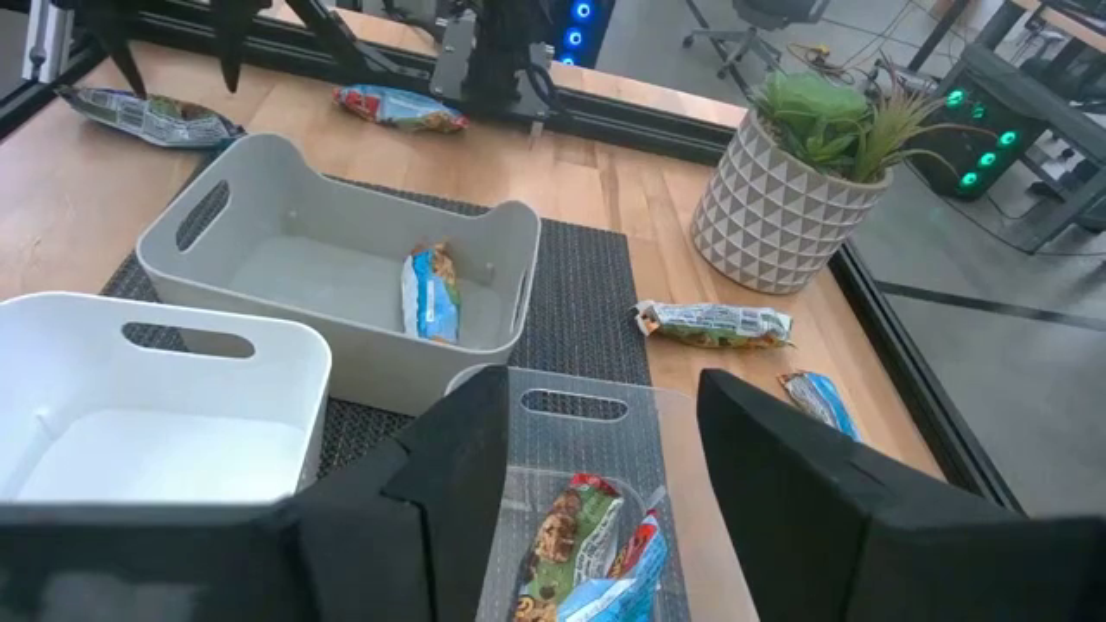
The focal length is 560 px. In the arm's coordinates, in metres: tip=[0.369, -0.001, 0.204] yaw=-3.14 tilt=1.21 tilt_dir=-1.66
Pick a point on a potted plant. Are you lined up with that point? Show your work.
Potted plant: pixel (800, 180)
Where the gripper would land if lowered straight down: below the image
Gap right in the image ~ 0.209 m
Gap up in the image ~ 0.322 m
Image right, in the arm's axes = (cos(yaw), sin(yaw)) = (cos(-3.14), sin(-3.14)) = (-1.000, -0.002)
Image up, in the arm's axes = (-sin(yaw), cos(yaw)) = (0.002, -1.000)
Move = gap right * image right + gap up * image up = 0.209 * (-1.000, -0.002) + 0.322 * (0.002, -1.000) = (-0.208, -0.322) m
Target = tip + move = (0.369, -0.001) + (-0.208, -0.322) = (0.161, -0.323) m
Length of the move = sqrt((-0.208)**2 + (-0.322)**2) = 0.383 m
Lined up (within 0.02 m)? 0.383 >= 0.02, so no
